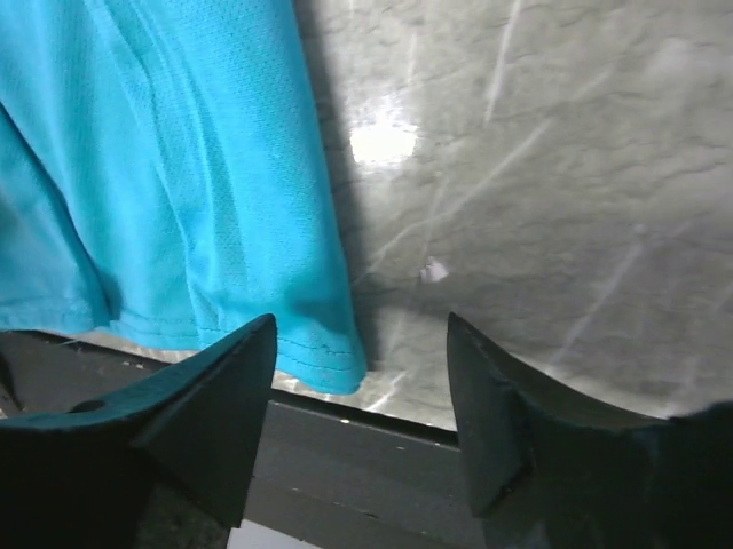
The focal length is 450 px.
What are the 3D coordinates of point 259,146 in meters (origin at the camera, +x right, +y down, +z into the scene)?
(-0.034, -0.037, 0.131)

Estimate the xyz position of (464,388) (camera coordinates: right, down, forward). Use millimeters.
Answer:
(23, 31, 118)

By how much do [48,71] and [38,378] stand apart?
24.9cm

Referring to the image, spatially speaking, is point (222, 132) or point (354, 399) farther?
point (354, 399)

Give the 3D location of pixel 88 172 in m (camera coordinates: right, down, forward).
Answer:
(-0.117, -0.041, 0.181)

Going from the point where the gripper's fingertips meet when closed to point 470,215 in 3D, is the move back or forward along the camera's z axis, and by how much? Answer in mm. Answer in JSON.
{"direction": "back", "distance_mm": 19}

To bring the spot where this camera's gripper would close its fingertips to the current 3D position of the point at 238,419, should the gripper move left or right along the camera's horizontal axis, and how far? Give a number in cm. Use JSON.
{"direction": "left", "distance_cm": 2.8}

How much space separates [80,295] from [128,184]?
7.6 cm

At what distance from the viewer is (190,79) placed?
136 mm

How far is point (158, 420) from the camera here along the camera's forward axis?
7.2 centimetres

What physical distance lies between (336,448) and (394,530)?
56 mm

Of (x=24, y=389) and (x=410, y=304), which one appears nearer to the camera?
(x=410, y=304)

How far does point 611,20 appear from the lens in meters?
0.10

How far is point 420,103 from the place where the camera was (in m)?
0.12

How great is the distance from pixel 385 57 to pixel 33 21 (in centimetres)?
13.0

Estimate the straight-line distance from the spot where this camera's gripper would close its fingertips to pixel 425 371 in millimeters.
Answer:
36

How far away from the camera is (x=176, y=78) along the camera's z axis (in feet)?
0.45

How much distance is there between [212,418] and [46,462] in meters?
0.05

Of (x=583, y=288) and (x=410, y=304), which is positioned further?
(x=410, y=304)

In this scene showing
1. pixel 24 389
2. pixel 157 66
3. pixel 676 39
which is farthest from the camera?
pixel 24 389

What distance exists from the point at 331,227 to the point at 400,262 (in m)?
0.03

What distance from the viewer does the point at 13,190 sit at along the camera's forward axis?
0.678ft

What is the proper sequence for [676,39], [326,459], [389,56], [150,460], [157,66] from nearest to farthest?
[150,460], [676,39], [389,56], [157,66], [326,459]

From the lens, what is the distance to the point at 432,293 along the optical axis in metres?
0.15

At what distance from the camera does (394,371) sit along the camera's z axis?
0.573 ft

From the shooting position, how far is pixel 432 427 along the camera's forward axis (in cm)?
18.4

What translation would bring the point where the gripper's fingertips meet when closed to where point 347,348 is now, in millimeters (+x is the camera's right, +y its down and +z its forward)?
(-5, 8, 10)
